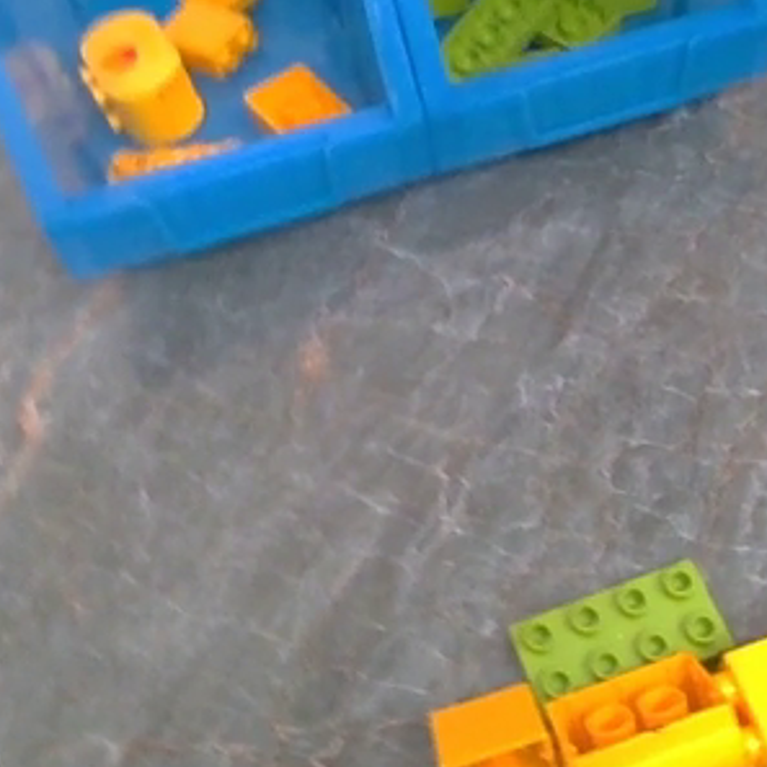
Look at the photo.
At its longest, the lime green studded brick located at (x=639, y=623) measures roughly 0.063 meters.
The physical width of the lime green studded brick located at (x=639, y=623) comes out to 0.025 meters.
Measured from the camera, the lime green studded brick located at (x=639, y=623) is 0.319 meters away.
